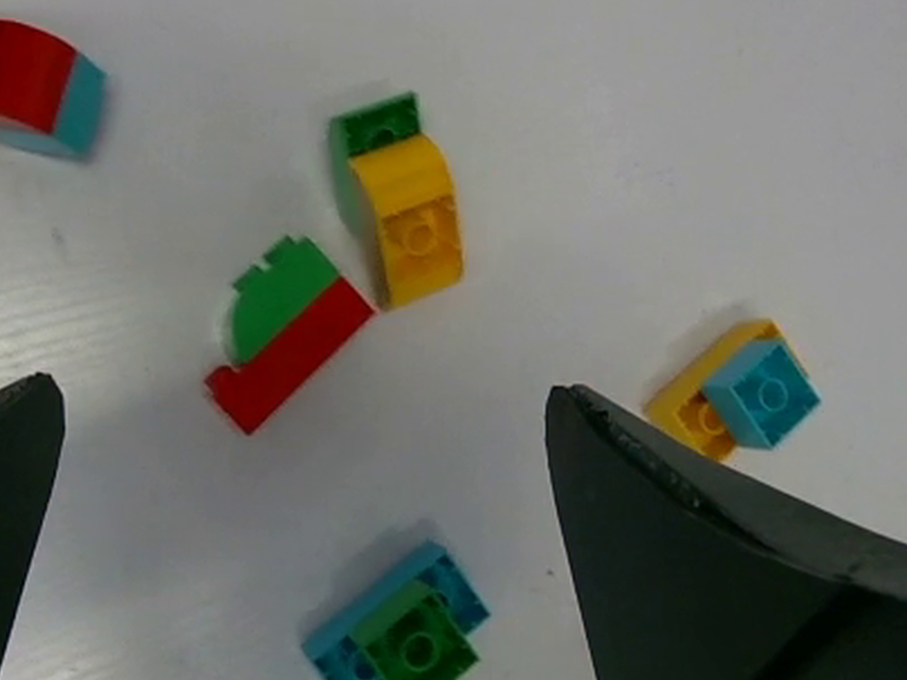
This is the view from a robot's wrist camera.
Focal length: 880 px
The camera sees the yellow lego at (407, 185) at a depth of 31cm.
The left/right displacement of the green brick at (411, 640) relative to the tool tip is 3cm to the right.
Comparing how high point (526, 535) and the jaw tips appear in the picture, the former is lower.
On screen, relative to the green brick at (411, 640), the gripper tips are higher.
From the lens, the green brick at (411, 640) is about 30cm away.
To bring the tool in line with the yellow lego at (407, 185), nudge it right.
